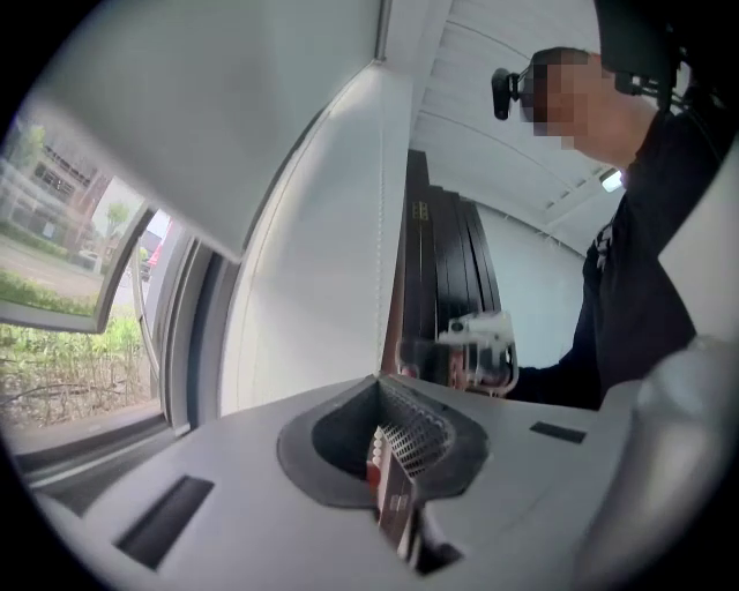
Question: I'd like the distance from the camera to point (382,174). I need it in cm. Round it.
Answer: It's about 30 centimetres away.

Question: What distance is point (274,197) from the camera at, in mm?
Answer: Somewhere near 277 millimetres.

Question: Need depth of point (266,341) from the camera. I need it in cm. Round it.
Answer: Point (266,341) sits about 23 centimetres away.

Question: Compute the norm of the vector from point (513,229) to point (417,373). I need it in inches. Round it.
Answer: Around 93 inches.

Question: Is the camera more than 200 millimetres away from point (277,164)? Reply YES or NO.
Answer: YES

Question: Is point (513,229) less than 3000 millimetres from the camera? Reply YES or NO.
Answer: YES

